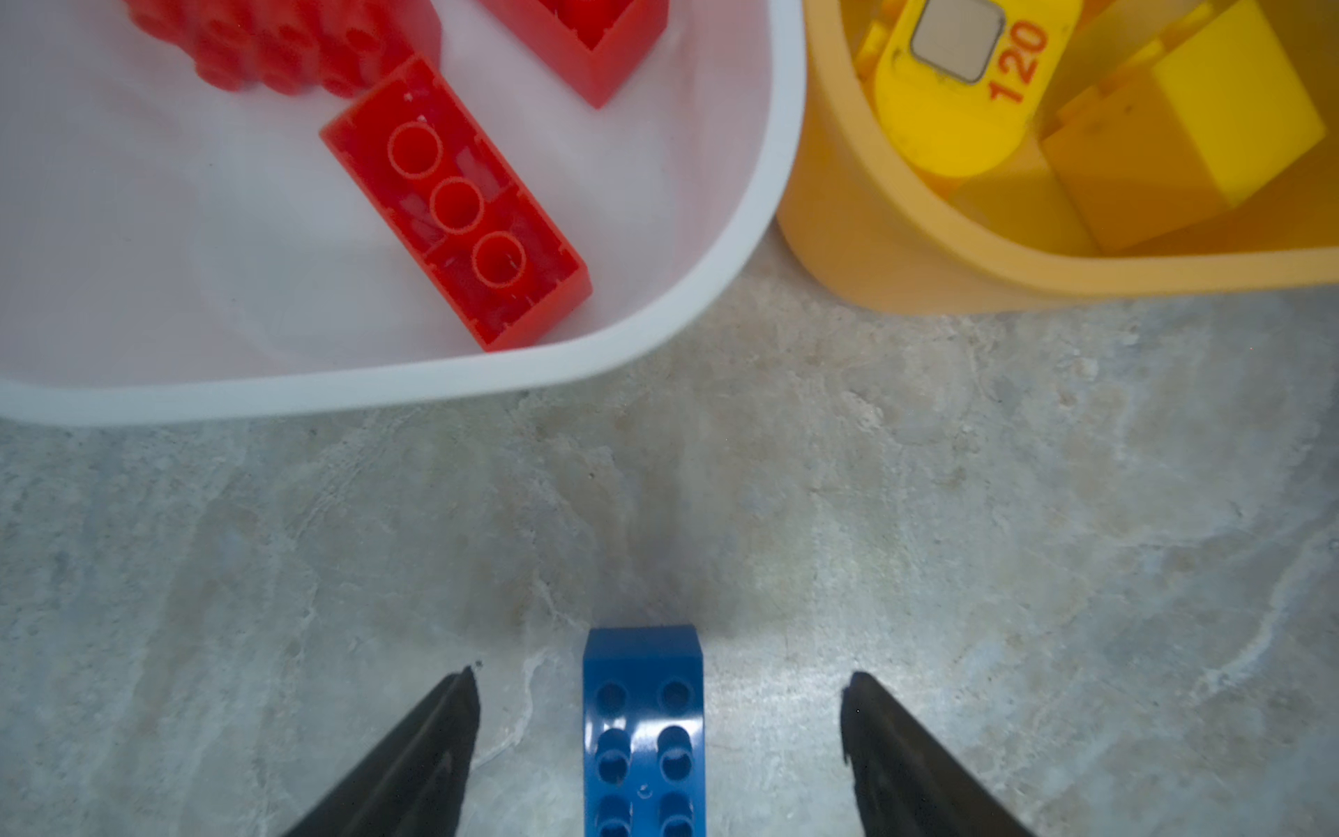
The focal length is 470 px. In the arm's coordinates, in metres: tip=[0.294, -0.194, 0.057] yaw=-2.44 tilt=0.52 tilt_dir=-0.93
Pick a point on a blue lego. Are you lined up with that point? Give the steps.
Blue lego: pixel (644, 730)
Where the gripper would land: (651, 636)
Offset right in the image ≈ -0.003 m
Offset up in the image ≈ -0.020 m
Image right, in the arm's axes = (cos(yaw), sin(yaw)) = (cos(-2.44), sin(-2.44)) = (-0.764, -0.645)
Image up, in the arm's axes = (-sin(yaw), cos(yaw)) = (0.645, -0.764)
Move = offset right · image right + offset up · image up = -0.003 · (-0.764, -0.645) + (-0.020) · (0.645, -0.764) = (-0.011, 0.017) m
New position = tip + move = (0.294, -0.194) + (-0.011, 0.017) = (0.283, -0.177) m
Distance to move = √((-0.011)² + 0.017²) = 0.02025 m
Lined up (within 0.02 m)? 0.02025 ≥ 0.02, so no
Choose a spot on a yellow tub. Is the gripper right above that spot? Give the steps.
Yellow tub: pixel (997, 248)
Where the gripper would land: (651, 636)
Offset right in the image ≈ 0.056 m
Offset up in the image ≈ 0.077 m
Image right, in the arm's axes = (cos(yaw), sin(yaw)) = (cos(-2.44), sin(-2.44)) = (-0.764, -0.645)
Image up, in the arm's axes = (-sin(yaw), cos(yaw)) = (0.645, -0.764)
Move = offset right · image right + offset up · image up = 0.056 · (-0.764, -0.645) + 0.077 · (0.645, -0.764) = (0.007, -0.095) m
New position = tip + move = (0.294, -0.194) + (0.007, -0.095) = (0.301, -0.289) m
Distance to move = √(0.007² + (-0.095)²) = 0.095 m
Lined up (within 0.02 m)? 0.095 ≥ 0.02, so no
